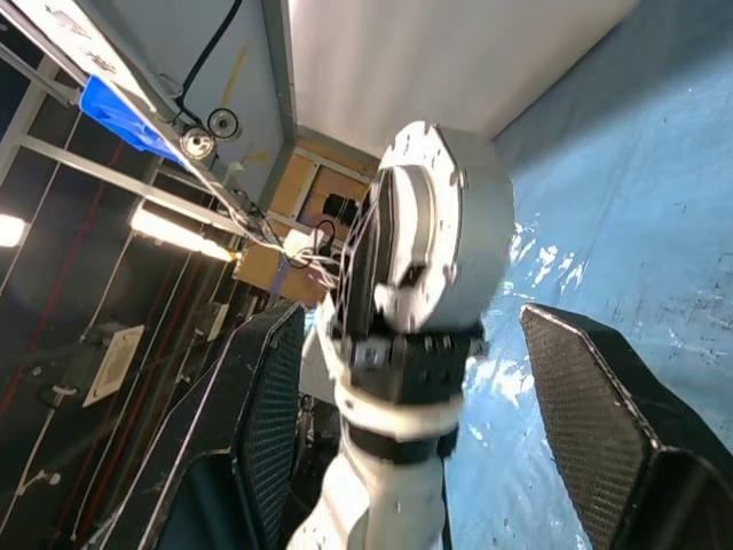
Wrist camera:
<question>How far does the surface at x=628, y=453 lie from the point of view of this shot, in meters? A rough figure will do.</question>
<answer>0.06 meters.</answer>
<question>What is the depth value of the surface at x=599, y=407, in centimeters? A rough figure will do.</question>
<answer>7 centimeters.</answer>
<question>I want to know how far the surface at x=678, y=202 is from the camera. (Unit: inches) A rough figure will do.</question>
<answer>12 inches.</answer>
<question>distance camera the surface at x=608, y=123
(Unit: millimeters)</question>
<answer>438 millimeters.</answer>
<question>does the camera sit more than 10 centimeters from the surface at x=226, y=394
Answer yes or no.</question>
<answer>No.</answer>
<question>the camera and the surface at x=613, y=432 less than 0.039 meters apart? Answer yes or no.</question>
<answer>No.</answer>
